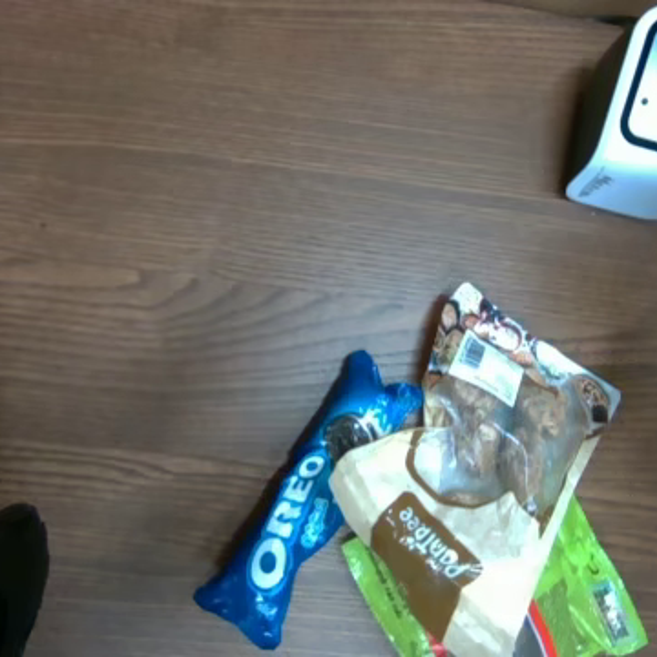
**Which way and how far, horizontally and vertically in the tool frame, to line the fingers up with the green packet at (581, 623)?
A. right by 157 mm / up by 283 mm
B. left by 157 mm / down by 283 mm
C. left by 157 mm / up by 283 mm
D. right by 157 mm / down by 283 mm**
D

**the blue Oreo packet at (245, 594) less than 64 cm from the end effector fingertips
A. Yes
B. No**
A

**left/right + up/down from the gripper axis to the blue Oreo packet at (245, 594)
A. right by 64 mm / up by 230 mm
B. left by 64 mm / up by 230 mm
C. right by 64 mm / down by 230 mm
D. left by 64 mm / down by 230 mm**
D

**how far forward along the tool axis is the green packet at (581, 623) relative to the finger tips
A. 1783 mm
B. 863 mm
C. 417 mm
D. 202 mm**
D

